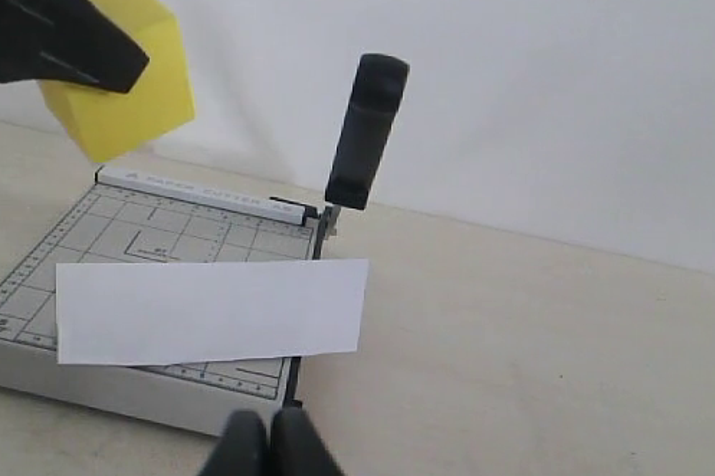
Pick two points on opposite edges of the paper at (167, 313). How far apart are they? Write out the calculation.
Actual size ≈ 17.9 cm
Opposite edges: (56, 315), (361, 311)
Apparent size = √((361 − 56)² + (315 − 311)²) = 305 px
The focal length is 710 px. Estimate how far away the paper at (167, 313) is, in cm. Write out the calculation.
Distance from the camera = focal length × actual size ÷ apparent size = 710 × 17.9 ÷ 305 = 41.7 cm
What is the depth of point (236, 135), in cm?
68.0
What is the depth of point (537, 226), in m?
0.667
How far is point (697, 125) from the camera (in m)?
0.593
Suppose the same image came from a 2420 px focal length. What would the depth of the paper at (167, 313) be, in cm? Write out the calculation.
Distance from the camera = focal length × actual size ÷ apparent size = 2420 × 17.9 ÷ 305 = 142.0 cm
